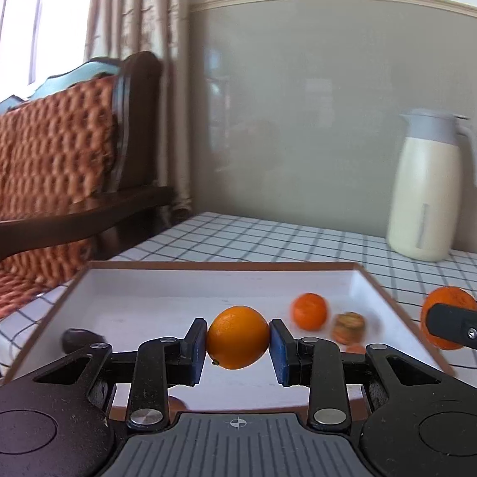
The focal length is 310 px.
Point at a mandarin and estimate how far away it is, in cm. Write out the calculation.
Pixel: (309, 311)
Opposite edges: (301, 329), (318, 294)
Apparent size = sqrt((318 - 301)**2 + (329 - 294)**2) = 39 px
Physical size ~ 3.9 cm
Distance from the camera = focal length * physical size / apparent size = 310 * 3.9 / 39 = 31.0 cm
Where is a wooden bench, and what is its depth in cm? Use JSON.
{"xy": [30, 196], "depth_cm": 70.0}
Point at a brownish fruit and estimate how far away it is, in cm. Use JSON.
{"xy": [350, 324], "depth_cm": 28.4}
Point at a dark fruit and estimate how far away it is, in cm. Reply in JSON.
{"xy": [80, 337], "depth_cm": 23.6}
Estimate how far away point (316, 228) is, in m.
0.65
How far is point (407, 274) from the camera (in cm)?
44.5
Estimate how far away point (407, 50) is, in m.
0.49
